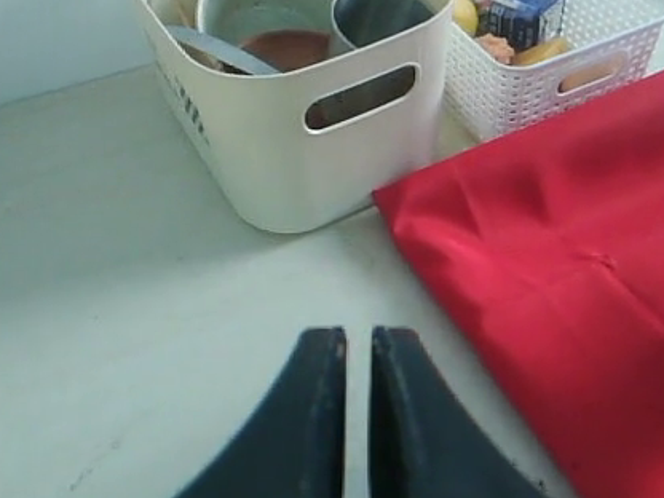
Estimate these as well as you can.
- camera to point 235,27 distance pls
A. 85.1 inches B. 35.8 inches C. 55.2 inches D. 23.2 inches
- D. 23.2 inches
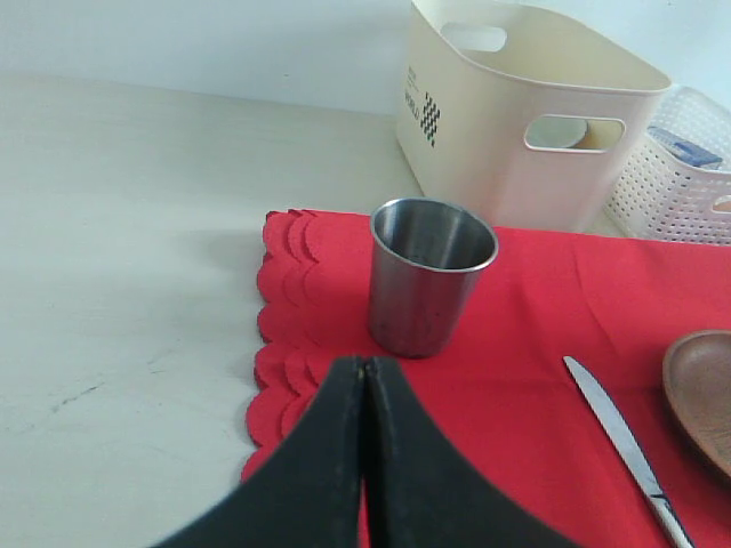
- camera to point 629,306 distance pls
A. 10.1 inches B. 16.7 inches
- B. 16.7 inches
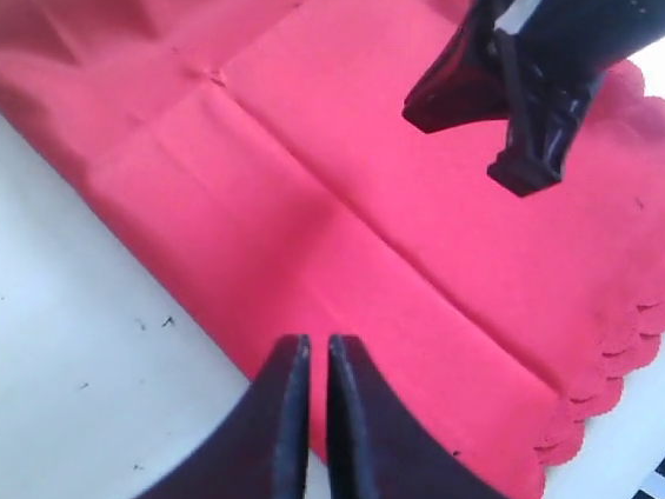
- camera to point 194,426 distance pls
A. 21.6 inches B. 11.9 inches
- B. 11.9 inches
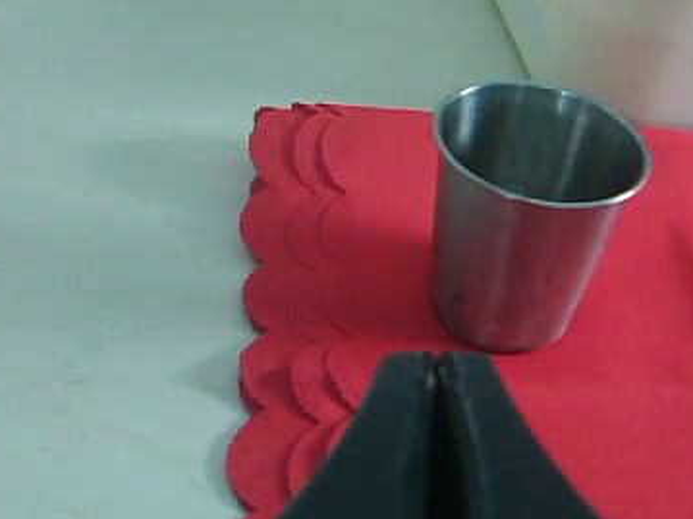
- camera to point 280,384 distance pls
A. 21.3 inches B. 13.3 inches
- B. 13.3 inches
